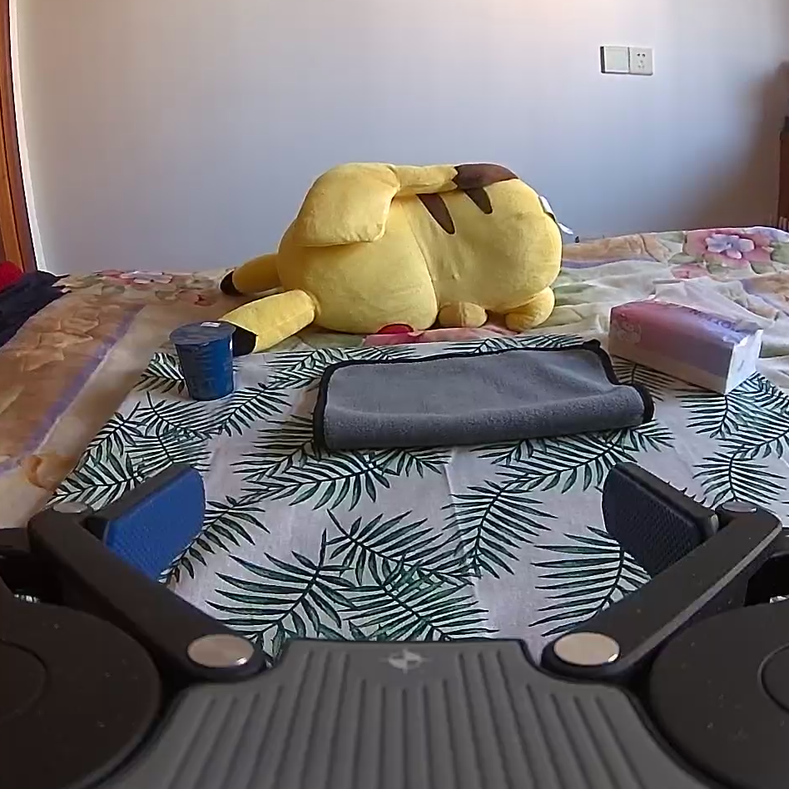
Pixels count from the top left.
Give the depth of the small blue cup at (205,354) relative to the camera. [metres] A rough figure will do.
0.58 metres
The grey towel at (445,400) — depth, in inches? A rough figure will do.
22 inches
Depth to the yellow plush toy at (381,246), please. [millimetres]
774 millimetres
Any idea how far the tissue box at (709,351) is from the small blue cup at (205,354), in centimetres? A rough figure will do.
49 centimetres
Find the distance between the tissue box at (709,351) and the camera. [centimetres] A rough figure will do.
56 centimetres
